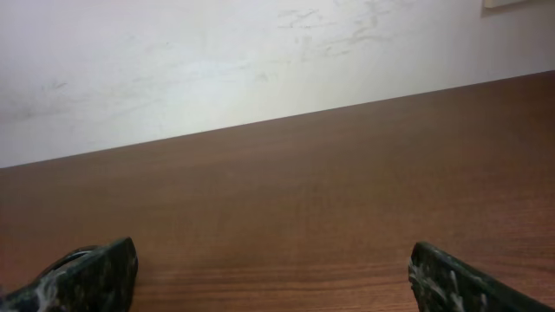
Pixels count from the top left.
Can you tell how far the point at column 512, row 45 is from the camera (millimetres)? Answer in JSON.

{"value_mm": 521}

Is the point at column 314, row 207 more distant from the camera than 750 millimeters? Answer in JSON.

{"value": false}

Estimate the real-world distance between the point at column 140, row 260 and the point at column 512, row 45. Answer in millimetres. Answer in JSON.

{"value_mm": 718}

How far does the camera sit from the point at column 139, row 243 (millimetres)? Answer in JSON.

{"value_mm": 373}

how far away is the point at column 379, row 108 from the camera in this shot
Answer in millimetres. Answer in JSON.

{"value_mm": 557}

